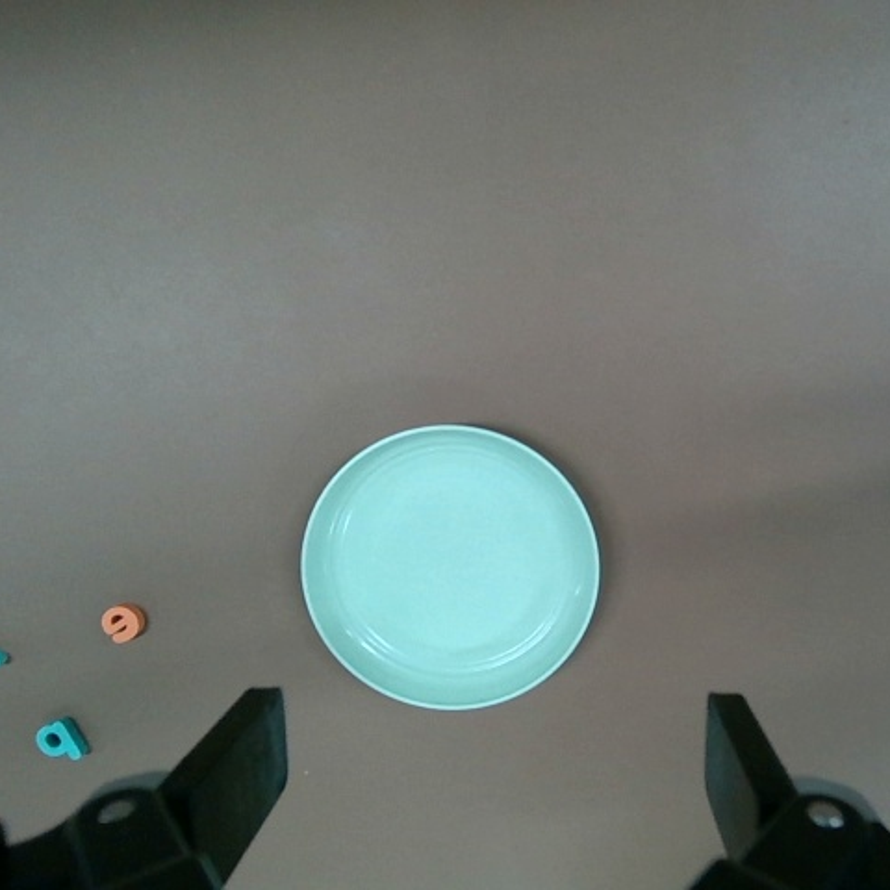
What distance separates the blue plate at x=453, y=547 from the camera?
approximately 494 mm
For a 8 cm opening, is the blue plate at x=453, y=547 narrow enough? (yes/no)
no
